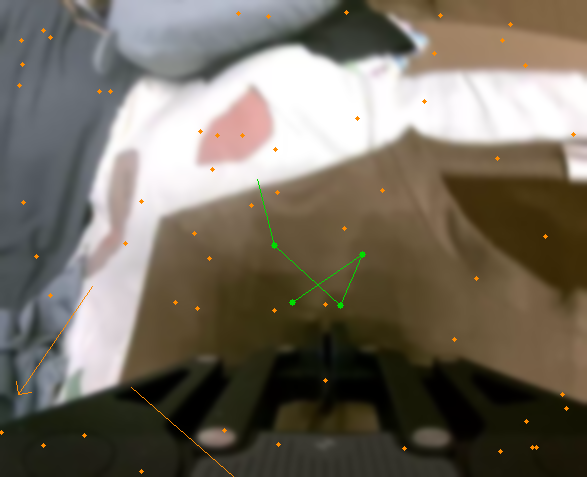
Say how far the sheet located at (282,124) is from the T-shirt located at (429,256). Going straight from the sheet located at (282,124) to the T-shirt located at (429,256) covers 6.2 inches.
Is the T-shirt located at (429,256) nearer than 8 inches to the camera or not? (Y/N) Y.
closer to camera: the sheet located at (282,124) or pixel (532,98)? The sheet located at (282,124) and pixel (532,98) differ in depth, and the closer of them is pixel (532,98).
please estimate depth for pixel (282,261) Along the camera's viewing axis, pixel (282,261) is 8.4 inches out.
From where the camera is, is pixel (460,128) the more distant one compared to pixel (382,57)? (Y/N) N.
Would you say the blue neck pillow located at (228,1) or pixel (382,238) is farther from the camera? Ranking the blue neck pillow located at (228,1) and pixel (382,238) by depth, the farther comes out as the blue neck pillow located at (228,1).
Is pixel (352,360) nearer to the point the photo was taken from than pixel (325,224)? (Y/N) Y.
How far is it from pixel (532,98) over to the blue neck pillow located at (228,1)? The distance from pixel (532,98) to the blue neck pillow located at (228,1) is 11.0 inches.
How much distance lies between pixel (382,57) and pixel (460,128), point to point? The 3D distance between pixel (382,57) and pixel (460,128) comes to 6.2 inches.
